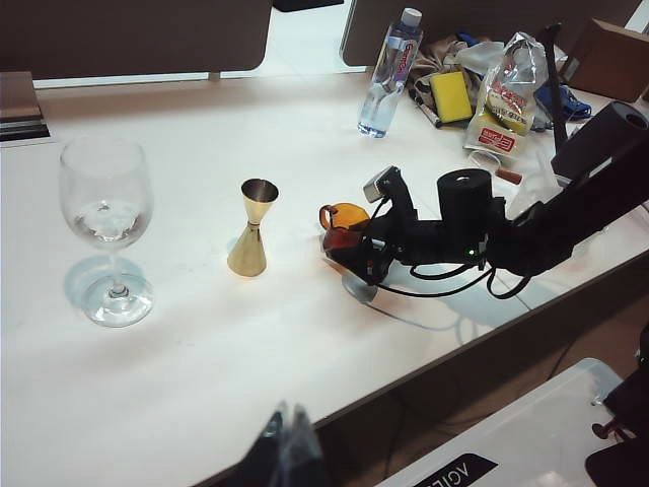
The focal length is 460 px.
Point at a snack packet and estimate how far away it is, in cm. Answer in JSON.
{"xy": [499, 127], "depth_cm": 93.1}
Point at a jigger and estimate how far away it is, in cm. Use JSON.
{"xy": [246, 259], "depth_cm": 59.2}
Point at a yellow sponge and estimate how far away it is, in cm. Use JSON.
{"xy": [449, 90], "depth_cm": 101.6}
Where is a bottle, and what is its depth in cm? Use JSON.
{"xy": [404, 35], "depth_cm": 80.0}
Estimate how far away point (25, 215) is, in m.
0.586
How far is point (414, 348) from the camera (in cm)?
58.3
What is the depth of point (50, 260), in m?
0.550
